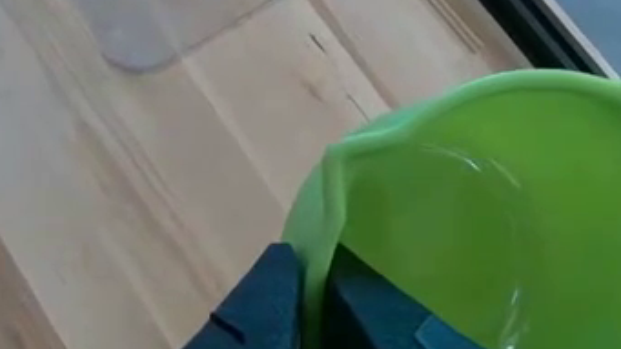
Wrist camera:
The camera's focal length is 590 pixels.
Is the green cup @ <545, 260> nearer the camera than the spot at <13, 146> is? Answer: Yes
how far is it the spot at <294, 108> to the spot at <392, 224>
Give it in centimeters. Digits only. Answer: 21.6
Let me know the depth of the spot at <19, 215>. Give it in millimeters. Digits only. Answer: 299
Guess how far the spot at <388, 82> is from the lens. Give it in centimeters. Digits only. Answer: 36.0
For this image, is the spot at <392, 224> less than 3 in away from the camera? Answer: No
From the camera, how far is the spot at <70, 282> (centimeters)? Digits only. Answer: 29.5
